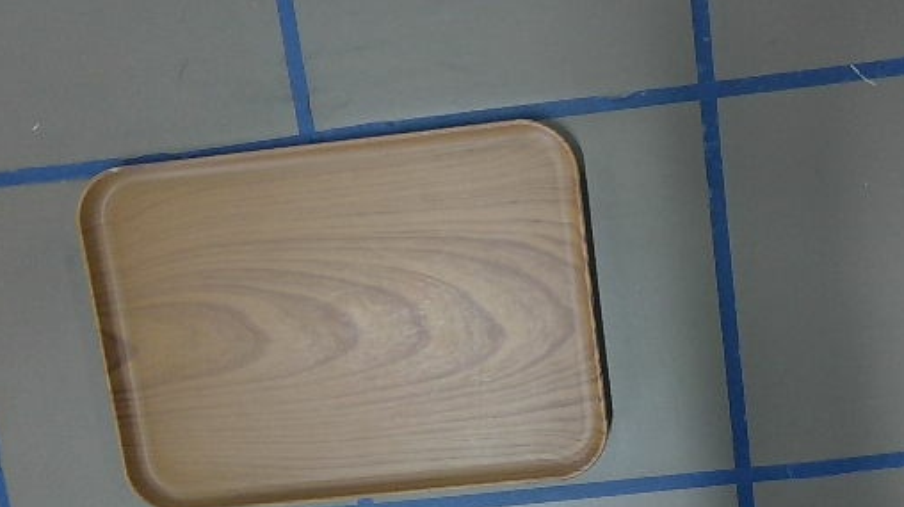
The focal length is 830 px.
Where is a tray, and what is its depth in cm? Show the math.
Position in the image: (342, 319)
Edge pixels: (104, 348), (591, 293)
Span in the image = √((591 − 104)² + (348 − 293)²) = 490 px
Physical span ≈ 31.2 cm
Depth = focal length × physical span ÷ span in the image = 830 × 31.2 ÷ 490 = 52.8 cm
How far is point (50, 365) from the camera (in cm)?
53.1
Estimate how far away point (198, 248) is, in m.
0.52
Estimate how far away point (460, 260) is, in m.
0.51
